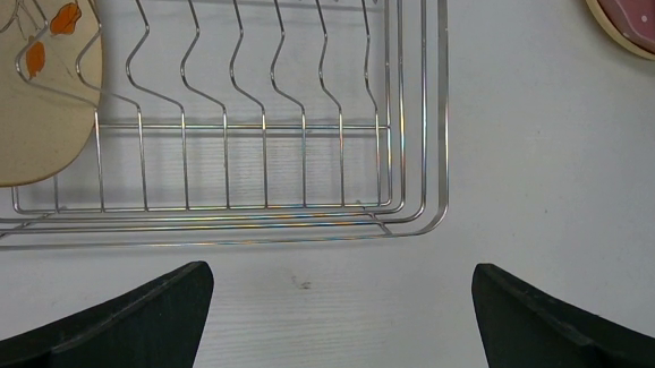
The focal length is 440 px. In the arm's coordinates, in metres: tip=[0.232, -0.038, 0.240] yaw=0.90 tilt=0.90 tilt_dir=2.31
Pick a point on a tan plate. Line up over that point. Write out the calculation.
Tan plate: pixel (47, 111)
Where the gripper would land: (295, 238)
Offset right in the picture ≈ -0.163 m
Offset up in the picture ≈ 0.084 m
Picture right, in the arm's axes = (cos(yaw), sin(yaw)) = (cos(0.90), sin(0.90)) = (0.622, 0.783)
Picture up, in the arm's axes = (-sin(yaw), cos(yaw)) = (-0.783, 0.622)
Move = offset right × picture right + offset up × picture up = -0.163 × (0.622, 0.783) + 0.084 × (-0.783, 0.622) = (-0.167, -0.075) m
Target = tip + move = (0.232, -0.038) + (-0.167, -0.075) = (0.065, -0.113) m
Length of the move = √((-0.167)² + (-0.075)²) = 0.183 m
Lined up to begin with (within 0.02 m)? 0.183 ≥ 0.02, so no
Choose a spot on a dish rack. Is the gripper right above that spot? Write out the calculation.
Dish rack: pixel (273, 110)
Where the gripper would land: (295, 238)
Offset right in the picture ≈ -0.019 m
Offset up in the picture ≈ 0.106 m
Picture right, in the arm's axes = (cos(yaw), sin(yaw)) = (cos(0.90), sin(0.90)) = (0.622, 0.783)
Picture up, in the arm's axes = (-sin(yaw), cos(yaw)) = (-0.783, 0.622)
Move = offset right × picture right + offset up × picture up = -0.019 × (0.622, 0.783) + 0.106 × (-0.783, 0.622) = (-0.095, 0.051) m
Target = tip + move = (0.232, -0.038) + (-0.095, 0.051) = (0.137, 0.013) m
Length of the move = √((-0.095)² + 0.051²) = 0.108 m
Lined up (within 0.02 m)? 0.108 ≥ 0.02, so no
